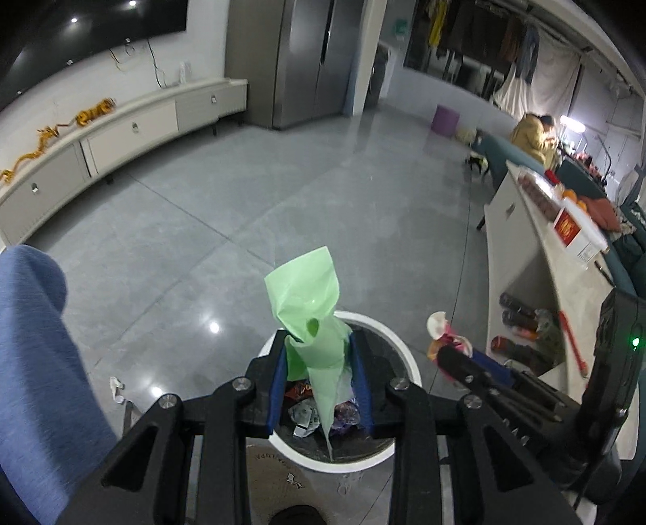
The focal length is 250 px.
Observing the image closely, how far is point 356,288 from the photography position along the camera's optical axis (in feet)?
2.540

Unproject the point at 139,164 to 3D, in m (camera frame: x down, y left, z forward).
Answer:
(-0.669, 1.116, 1.133)

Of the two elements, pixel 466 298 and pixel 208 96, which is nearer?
pixel 466 298

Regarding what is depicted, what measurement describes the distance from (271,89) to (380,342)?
5.575 ft

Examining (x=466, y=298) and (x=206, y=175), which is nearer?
(x=466, y=298)

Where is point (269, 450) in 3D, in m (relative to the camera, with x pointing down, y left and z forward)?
(0.370, 0.104, 0.408)

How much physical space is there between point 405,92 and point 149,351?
12.754 feet

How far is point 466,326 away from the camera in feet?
2.395

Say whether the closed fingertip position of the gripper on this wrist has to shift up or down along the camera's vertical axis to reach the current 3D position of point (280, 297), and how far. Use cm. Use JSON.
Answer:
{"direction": "up", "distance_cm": 2.1}

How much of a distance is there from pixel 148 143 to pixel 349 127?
1.556 metres

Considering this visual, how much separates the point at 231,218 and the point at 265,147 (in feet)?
2.367

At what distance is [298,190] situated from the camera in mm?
1086

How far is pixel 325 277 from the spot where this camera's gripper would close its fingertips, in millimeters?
32

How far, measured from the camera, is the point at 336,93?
1799 mm

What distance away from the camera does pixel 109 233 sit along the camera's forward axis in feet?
2.528

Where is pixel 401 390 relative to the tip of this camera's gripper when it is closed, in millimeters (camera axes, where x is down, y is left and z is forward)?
(6, -29, -55)

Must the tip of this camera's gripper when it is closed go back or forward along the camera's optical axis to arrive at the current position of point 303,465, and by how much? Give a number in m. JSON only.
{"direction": "forward", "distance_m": 0.110}

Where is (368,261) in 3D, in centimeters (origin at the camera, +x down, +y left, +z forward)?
(-3.4, -16.9, 85.4)

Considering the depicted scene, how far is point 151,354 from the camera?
53.0 centimetres

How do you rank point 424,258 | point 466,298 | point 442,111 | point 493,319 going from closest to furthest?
1. point 493,319
2. point 466,298
3. point 424,258
4. point 442,111

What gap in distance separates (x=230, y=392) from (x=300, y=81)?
1.902m

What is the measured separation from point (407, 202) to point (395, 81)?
2850 millimetres

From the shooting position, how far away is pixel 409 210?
3.672 ft

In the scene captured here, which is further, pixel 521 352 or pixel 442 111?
pixel 442 111

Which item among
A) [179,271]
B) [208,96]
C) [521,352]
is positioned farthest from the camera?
[208,96]

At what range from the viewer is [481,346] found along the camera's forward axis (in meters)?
0.687

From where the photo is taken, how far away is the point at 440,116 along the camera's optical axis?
92.18 inches
